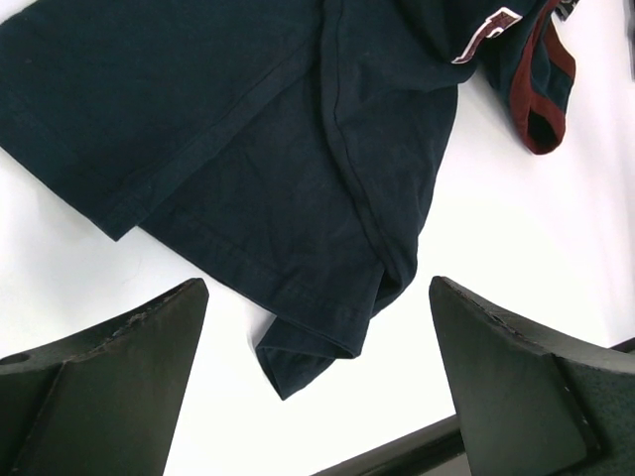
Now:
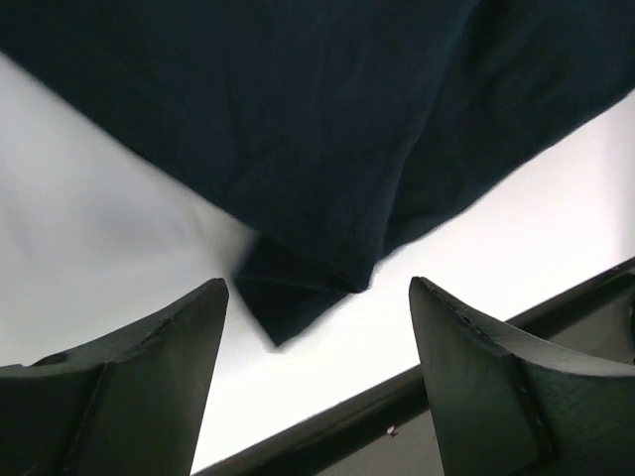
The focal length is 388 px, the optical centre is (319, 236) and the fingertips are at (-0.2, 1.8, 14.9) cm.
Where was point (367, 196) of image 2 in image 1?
[358, 300]
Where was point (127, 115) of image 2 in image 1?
[213, 259]
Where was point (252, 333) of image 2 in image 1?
[265, 387]
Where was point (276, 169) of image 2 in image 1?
[299, 282]
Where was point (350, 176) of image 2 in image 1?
[347, 286]
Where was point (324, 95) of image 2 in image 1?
[330, 235]
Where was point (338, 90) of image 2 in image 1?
[339, 231]
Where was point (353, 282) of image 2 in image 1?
[352, 351]
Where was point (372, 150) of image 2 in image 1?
[362, 269]
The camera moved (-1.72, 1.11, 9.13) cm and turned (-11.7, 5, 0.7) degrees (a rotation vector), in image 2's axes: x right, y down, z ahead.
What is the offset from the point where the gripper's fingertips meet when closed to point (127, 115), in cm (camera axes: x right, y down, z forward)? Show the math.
Match in image 1: (213, 259)
Lens distortion: small
With the camera's turn undone = (213, 259) rotated by (11.7, -5, -0.7) degrees = (174, 180)
Shift in y = 180 - 115 = 65 px
Pixels from centre = 180 - 236 = -56 px
Depth = (focal length * move down - pixels from centre * move ahead) / shift = (388 * 1.11 - (-56) * 9.13) / 65 = (430.68 - (-511.28)) / 65 = 941.96 / 65 = 14.5 cm
Right of the camera = (x - centre x) * depth / focal length = (127 - 319) * 14.5 / 388 = -7.2 cm
Down from the camera = (y - centre y) * depth / focal length = (115 - 236) * 14.5 / 388 = -4.5 cm
Offset = (right, down, depth) - fingertips = (-7.2, -4.5, 14.5) - (-0.2, 1.8, 14.9) = (-7.0, -6.3, -0.4) cm
Between the fingers? no
